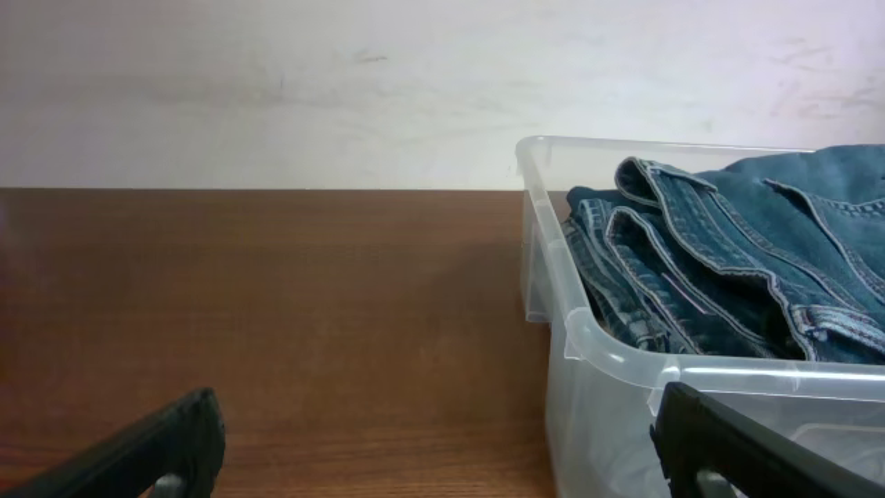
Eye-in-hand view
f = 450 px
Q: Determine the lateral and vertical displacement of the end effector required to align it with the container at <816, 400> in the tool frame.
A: Go 14.0 cm to the right and 5.2 cm down.
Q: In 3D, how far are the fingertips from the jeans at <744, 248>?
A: It's 25.7 cm.
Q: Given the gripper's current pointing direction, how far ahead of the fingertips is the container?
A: I'd say 5.4 cm.
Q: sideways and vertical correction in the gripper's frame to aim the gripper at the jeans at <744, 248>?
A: Aligning the claw with the jeans at <744, 248> in the gripper's frame takes 18.3 cm to the right and 4.6 cm down.
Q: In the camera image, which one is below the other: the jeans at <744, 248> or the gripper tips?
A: The gripper tips appear below the jeans at <744, 248> in the camera image.
